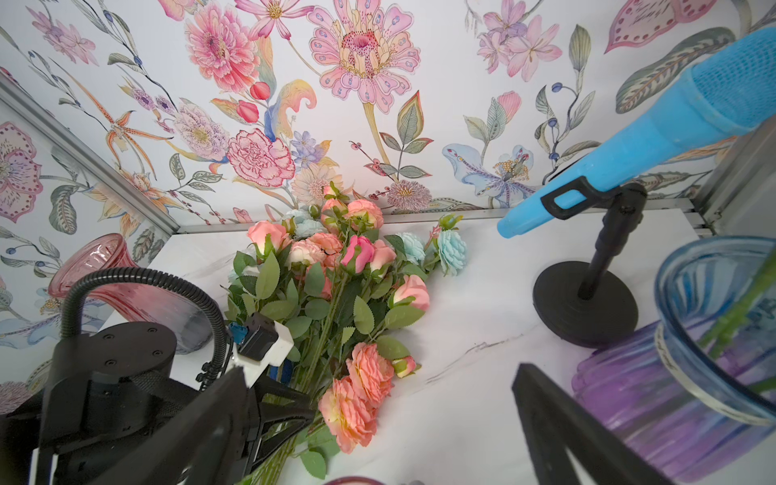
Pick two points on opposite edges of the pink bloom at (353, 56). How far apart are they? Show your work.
True span ≈ 14.7 cm
Opposite edges: (314, 60), (418, 52)
Apparent span = sqrt((418 - 314)^2 + (60 - 52)^2) = 104 px
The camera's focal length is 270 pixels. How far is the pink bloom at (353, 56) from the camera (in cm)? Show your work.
Distance from the camera = focal length * true span / apparent span = 270 * 14.7 / 104 = 38.2 cm
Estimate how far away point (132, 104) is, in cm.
51.1
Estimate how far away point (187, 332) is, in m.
0.463
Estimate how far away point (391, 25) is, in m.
0.340
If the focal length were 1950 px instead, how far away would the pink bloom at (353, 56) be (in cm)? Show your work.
Distance from the camera = focal length * true span / apparent span = 1950 * 14.7 / 104 = 275.6 cm
